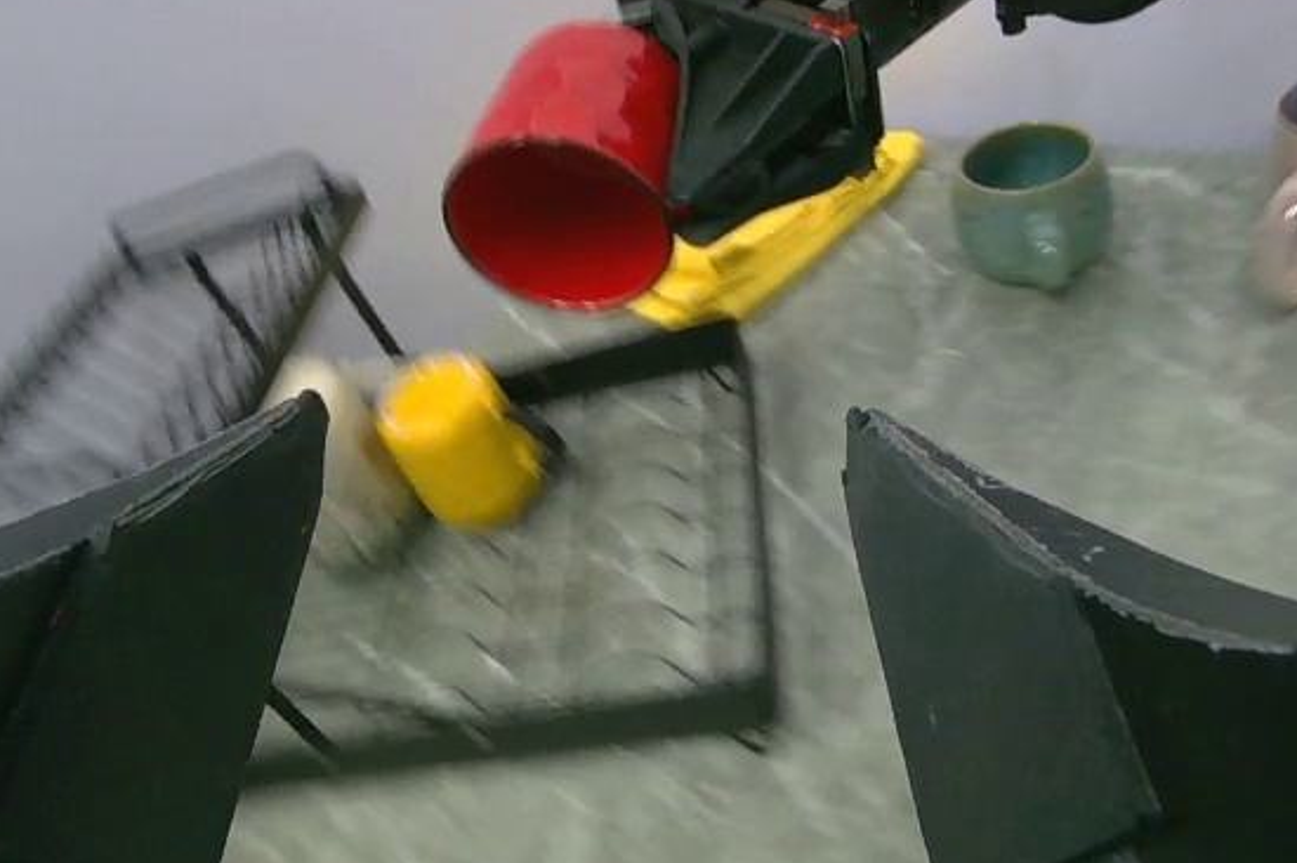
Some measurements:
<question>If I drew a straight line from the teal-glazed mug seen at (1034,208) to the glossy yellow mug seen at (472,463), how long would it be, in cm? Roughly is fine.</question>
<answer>Roughly 40 cm.</answer>
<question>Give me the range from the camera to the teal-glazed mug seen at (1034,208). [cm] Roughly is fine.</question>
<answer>Roughly 60 cm.</answer>
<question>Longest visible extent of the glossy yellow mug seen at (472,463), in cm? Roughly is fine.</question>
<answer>Roughly 13 cm.</answer>
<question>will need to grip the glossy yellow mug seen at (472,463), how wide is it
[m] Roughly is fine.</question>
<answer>Roughly 0.08 m.</answer>
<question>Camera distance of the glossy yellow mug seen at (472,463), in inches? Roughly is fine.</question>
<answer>Roughly 24 in.</answer>
